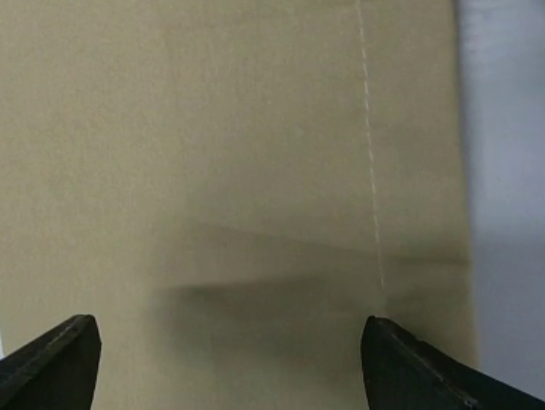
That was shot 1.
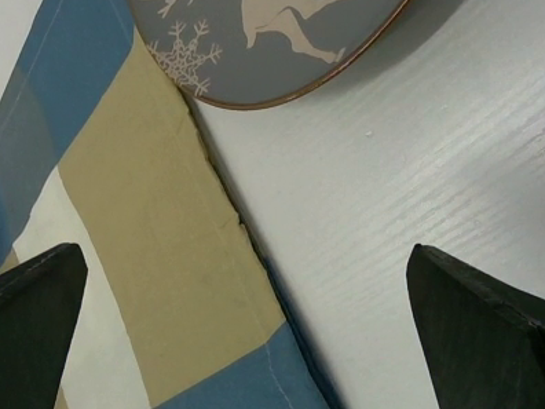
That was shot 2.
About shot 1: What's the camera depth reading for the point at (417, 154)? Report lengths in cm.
14.4 cm
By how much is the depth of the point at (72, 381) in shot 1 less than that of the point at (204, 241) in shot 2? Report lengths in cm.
17.7 cm
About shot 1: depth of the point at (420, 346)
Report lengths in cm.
11.7 cm
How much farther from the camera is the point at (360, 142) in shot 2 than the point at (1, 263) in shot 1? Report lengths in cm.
4.2 cm
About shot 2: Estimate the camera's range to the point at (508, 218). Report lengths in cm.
18.9 cm
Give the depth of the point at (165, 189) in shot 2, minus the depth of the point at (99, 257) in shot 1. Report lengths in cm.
14.6 cm
